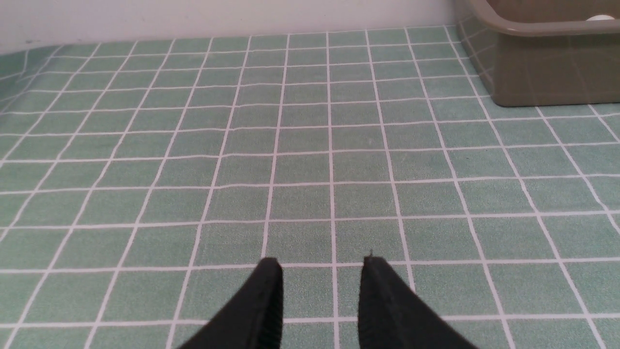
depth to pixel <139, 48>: 52.5 centimetres
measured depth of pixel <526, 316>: 25.8 centimetres
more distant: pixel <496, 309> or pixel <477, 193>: pixel <477, 193>
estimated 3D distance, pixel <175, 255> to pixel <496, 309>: 20.5 centimetres
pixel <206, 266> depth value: 28.7 centimetres
